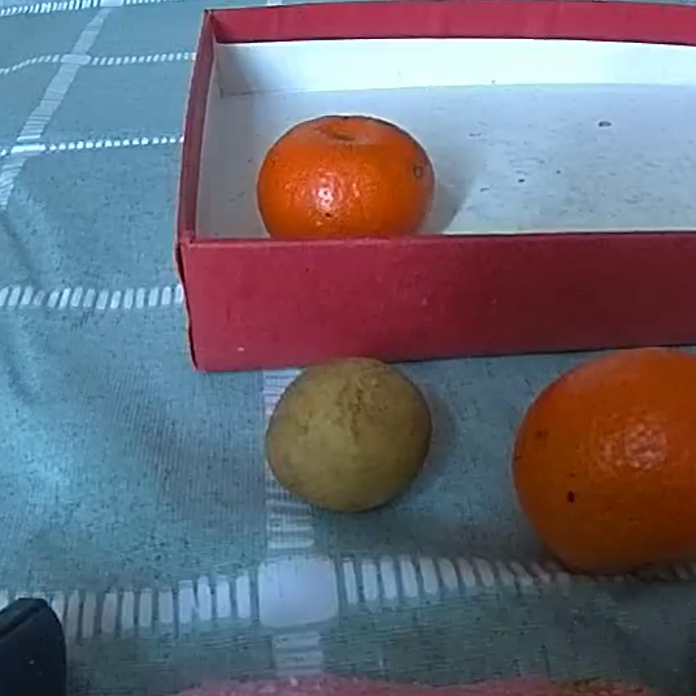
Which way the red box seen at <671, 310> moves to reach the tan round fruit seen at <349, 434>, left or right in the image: left.
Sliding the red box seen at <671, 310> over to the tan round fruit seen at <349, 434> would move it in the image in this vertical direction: down.
